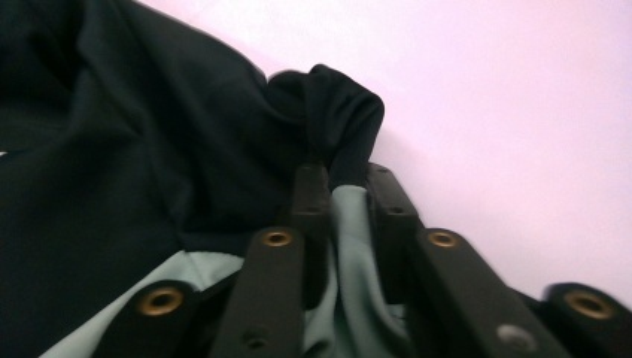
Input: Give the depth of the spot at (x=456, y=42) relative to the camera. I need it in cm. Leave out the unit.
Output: 16.9
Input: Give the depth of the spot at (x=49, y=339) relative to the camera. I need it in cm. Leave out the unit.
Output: 9.2
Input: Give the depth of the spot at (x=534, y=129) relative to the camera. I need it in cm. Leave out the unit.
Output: 13.8
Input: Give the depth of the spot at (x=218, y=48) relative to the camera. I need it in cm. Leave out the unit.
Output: 14.6
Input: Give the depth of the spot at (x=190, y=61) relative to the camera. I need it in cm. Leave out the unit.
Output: 13.6
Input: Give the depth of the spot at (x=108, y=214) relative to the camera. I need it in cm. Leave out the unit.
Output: 11.3
